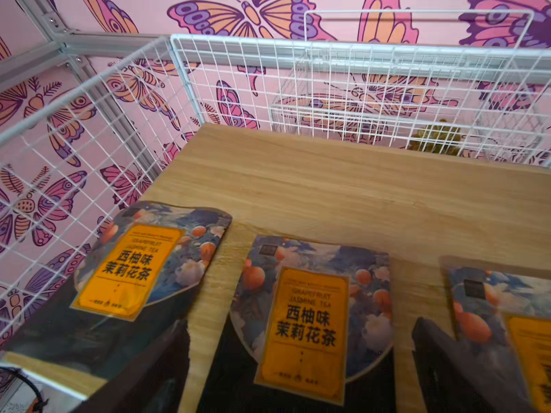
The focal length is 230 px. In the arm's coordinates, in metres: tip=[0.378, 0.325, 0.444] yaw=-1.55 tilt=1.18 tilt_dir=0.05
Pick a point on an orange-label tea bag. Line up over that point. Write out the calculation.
Orange-label tea bag: at (303, 364)
Where the gripper would land: (304, 343)
Offset right in the picture: about 0.000 m
Offset up in the picture: about -0.008 m
Picture right, in the arm's axes = (cos(yaw), sin(yaw)) = (cos(-1.55), sin(-1.55)) = (0.021, -1.000)
Picture up, in the arm's axes = (-sin(yaw), cos(yaw)) = (1.000, 0.021)
Move = offset right * picture right + offset up * picture up = 0.000 * (0.021, -1.000) + (-0.008) * (1.000, 0.021) = (-0.008, 0.000) m
New position = tip + move = (0.378, 0.325) + (-0.008, 0.000) = (0.370, 0.325) m
Distance to move = sqrt((-0.008)^2 + 0.000^2) = 0.008 m
Lined up to begin with (within 0.02 m)? 0.008 < 0.02, so yes
